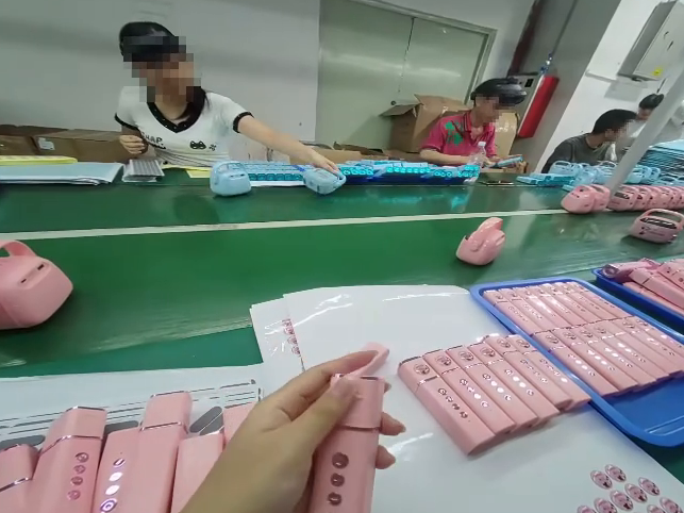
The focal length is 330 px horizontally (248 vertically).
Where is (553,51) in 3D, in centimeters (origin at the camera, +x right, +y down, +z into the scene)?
(189.0, -240.7, 291.3)

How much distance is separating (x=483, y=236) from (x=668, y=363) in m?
0.376

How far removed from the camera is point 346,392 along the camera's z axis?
0.180 meters

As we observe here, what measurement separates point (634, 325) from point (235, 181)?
100.9 cm

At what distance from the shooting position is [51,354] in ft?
1.316

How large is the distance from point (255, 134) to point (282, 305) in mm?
1055

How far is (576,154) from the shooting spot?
2.368 meters

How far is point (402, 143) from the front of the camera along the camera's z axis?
3293mm

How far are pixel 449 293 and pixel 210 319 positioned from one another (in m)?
0.356

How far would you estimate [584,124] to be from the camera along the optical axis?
10.002 ft

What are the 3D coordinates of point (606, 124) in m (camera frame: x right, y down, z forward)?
(1.644, -1.078, 1.966)

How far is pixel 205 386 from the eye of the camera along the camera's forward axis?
1.137 ft

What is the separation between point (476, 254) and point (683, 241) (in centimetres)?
121.7

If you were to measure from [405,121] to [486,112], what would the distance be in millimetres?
1839

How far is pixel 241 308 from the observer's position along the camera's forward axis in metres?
0.486

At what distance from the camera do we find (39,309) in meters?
0.425

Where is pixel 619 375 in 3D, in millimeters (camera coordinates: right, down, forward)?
(346, 196, 368)

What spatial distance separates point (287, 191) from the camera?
1199mm
